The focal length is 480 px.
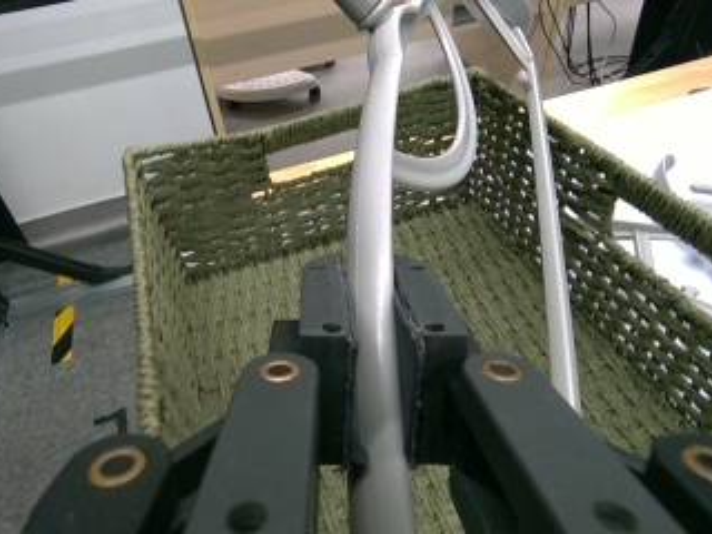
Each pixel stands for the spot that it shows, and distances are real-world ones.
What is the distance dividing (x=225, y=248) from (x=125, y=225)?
1.227 m

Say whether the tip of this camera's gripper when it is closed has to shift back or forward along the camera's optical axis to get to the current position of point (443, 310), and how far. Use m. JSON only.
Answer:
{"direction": "back", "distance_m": 0.027}

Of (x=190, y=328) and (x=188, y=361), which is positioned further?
(x=190, y=328)

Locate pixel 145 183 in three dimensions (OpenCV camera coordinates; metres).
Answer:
(-0.137, -0.054, 0.303)

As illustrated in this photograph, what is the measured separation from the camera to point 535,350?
31.4 cm

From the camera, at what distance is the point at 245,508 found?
0.161 ft

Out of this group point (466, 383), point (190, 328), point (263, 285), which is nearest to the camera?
point (466, 383)

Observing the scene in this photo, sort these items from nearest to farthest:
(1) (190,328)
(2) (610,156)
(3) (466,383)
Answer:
(3) (466,383) < (2) (610,156) < (1) (190,328)

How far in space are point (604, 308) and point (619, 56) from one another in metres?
1.990

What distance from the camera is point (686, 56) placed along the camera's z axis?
147.9 centimetres

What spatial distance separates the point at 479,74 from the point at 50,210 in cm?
136.3

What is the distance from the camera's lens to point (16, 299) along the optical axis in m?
1.202

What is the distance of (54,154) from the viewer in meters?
1.230

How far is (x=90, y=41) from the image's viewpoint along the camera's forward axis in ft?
3.668

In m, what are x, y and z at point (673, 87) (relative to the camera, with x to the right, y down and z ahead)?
(0.379, -0.215, 0.611)

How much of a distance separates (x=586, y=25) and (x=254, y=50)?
1.249 m

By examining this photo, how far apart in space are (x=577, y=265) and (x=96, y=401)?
39.44 inches

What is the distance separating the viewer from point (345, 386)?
0.080m

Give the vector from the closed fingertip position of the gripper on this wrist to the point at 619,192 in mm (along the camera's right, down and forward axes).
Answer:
(139, -47, 152)

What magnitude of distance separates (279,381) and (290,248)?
31.8 cm

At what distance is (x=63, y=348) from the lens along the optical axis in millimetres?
1086

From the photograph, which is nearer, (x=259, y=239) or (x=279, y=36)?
(x=259, y=239)

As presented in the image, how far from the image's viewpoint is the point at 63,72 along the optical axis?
1131mm

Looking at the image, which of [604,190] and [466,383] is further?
[604,190]

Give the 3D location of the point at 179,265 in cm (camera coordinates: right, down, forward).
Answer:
(-13.0, -0.1, 34.4)

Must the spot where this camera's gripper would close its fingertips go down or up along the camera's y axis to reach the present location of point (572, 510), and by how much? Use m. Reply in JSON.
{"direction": "down", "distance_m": 0.017}

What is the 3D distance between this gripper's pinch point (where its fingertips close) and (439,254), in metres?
0.275
